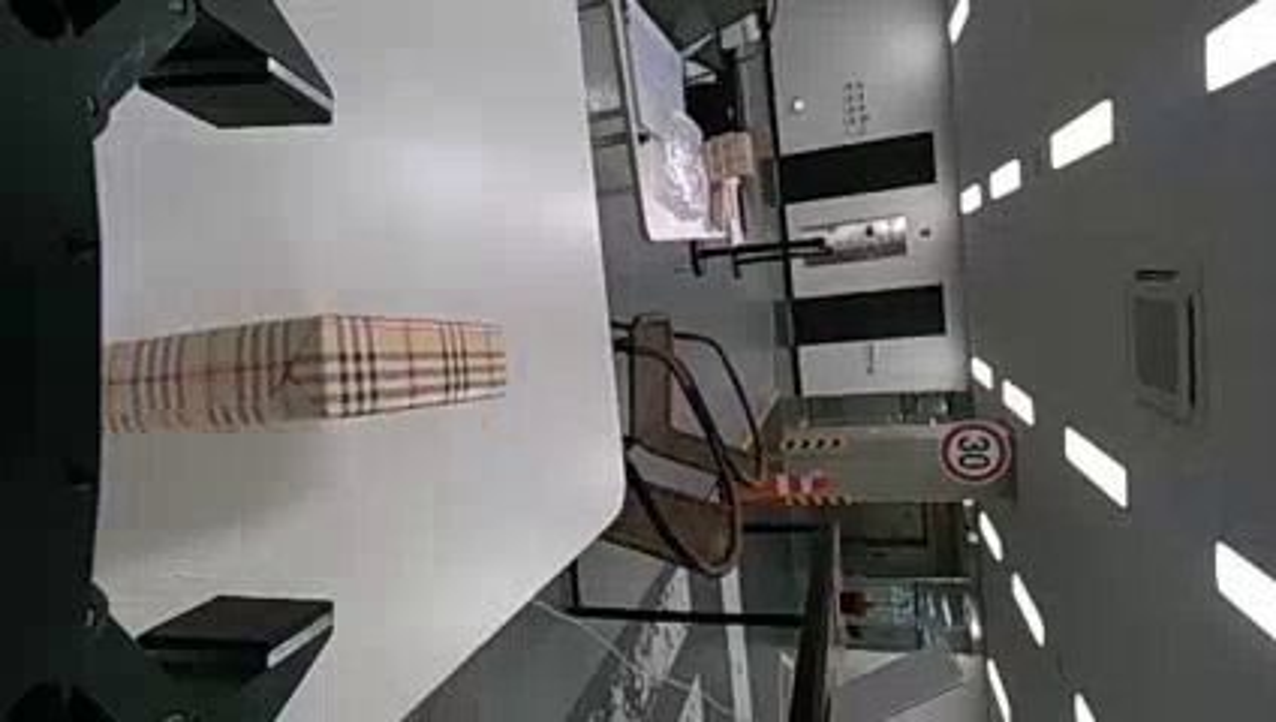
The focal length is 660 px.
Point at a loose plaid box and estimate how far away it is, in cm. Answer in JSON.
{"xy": [398, 365], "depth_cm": 21.7}
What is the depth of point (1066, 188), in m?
5.022
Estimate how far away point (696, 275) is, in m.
4.727
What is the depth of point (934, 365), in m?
9.672
